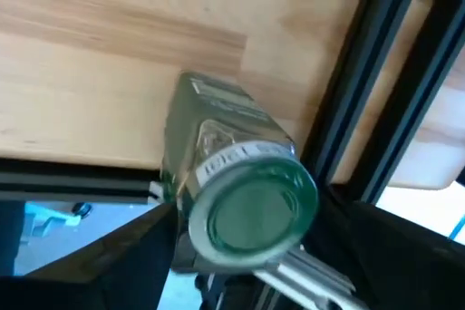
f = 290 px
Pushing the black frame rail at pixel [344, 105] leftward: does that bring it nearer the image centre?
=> yes
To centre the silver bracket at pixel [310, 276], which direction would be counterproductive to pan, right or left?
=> left
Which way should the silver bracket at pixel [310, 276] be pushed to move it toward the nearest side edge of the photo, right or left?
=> right
